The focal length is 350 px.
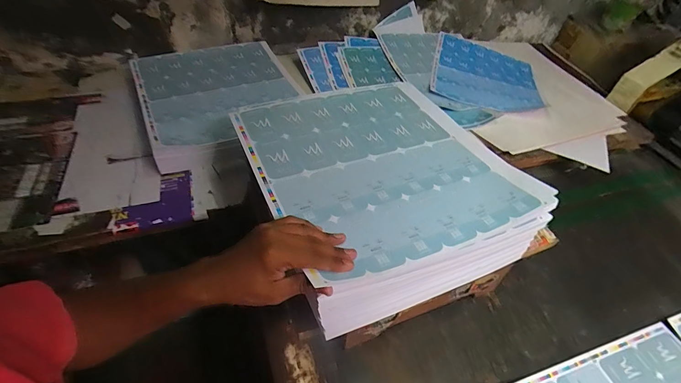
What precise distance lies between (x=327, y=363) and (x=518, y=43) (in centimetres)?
132.0

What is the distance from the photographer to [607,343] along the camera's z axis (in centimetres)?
65.2

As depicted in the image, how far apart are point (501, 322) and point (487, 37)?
1.096 metres

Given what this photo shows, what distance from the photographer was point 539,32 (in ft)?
4.499

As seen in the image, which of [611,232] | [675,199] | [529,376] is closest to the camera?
[529,376]

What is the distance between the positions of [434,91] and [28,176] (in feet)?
3.283

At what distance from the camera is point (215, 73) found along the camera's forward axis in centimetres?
93.0

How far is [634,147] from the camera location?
98.2 cm

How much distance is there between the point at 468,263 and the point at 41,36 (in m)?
1.261

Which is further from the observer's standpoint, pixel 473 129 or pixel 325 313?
pixel 473 129

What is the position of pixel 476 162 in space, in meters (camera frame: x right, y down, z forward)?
(0.219, -0.047, 0.558)

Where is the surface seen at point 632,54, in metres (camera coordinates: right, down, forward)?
(1.115, -0.522, 1.323)

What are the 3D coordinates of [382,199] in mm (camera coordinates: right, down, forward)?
(58, 12, 482)

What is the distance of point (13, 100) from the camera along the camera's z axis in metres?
0.908

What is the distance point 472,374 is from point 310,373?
0.911 feet

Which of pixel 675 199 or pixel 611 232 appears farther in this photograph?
pixel 675 199

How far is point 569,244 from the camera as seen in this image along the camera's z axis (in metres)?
0.806

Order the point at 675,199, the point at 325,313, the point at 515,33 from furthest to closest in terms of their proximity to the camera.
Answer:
the point at 515,33 > the point at 675,199 > the point at 325,313

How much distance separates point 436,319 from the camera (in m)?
0.654

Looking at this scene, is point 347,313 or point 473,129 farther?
point 473,129

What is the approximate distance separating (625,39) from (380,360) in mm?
1451

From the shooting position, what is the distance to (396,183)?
0.508 m

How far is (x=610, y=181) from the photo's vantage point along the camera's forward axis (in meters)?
0.943
